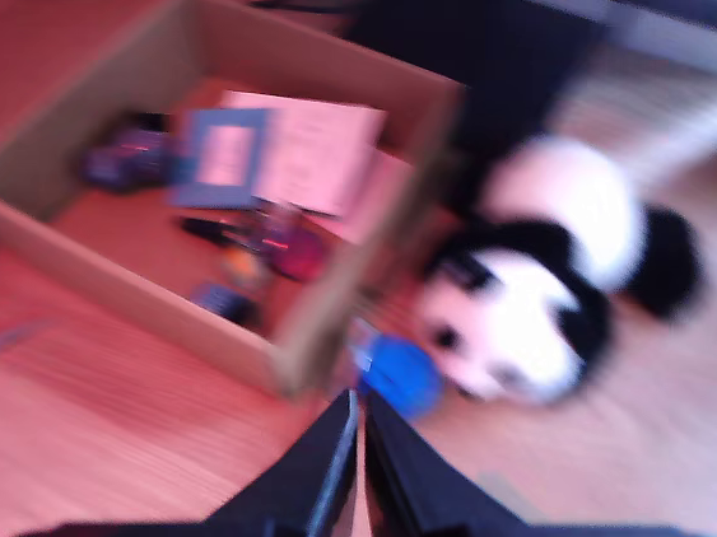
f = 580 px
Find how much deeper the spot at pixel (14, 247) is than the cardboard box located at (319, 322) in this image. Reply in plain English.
Taking the cardboard box located at (319, 322) as the reference, the spot at pixel (14, 247) is farther away by 0.047 meters.

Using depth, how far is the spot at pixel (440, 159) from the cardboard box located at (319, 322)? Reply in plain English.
Between the spot at pixel (440, 159) and the cardboard box located at (319, 322), the distance is 0.163 meters.

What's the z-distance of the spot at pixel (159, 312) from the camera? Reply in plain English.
The estimated depth of the spot at pixel (159, 312) from the camera is 0.285 meters.

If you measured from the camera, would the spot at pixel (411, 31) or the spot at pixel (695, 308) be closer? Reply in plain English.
Between the spot at pixel (411, 31) and the spot at pixel (695, 308), the one closer to the camera is the spot at pixel (695, 308).

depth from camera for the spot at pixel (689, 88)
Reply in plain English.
The spot at pixel (689, 88) is at a depth of 0.454 meters.

